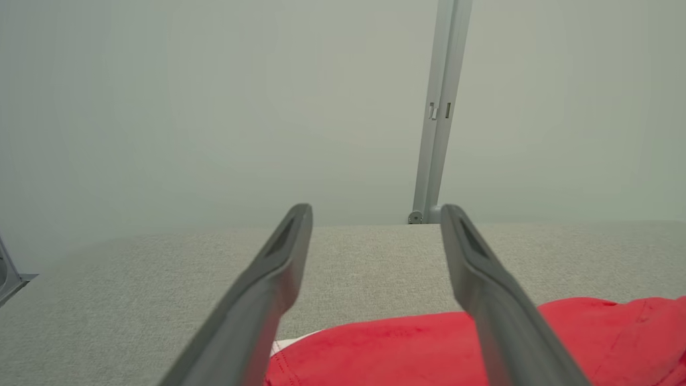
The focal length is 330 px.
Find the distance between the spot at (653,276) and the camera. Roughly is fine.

It's roughly 14 inches from the lens.

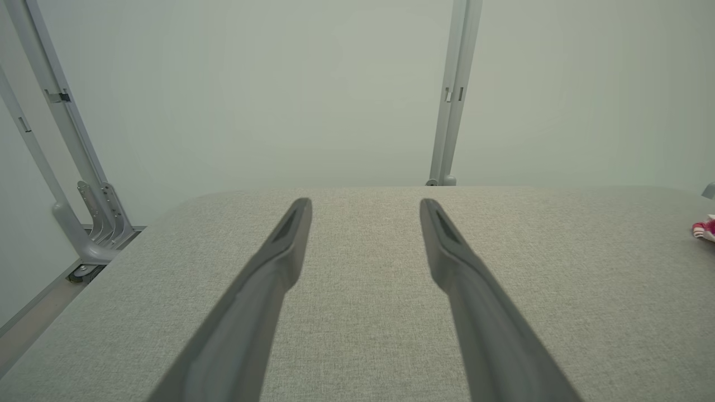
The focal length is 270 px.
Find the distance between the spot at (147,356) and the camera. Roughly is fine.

It's roughly 9 inches from the lens.

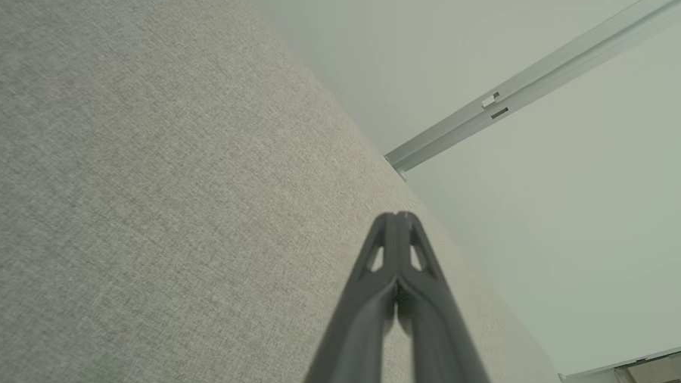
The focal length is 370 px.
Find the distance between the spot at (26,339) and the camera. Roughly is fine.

It's roughly 6 inches from the lens.

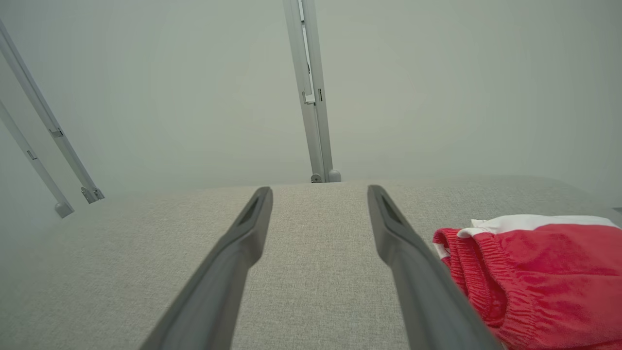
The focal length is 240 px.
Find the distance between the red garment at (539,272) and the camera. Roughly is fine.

It's roughly 7 inches from the lens.

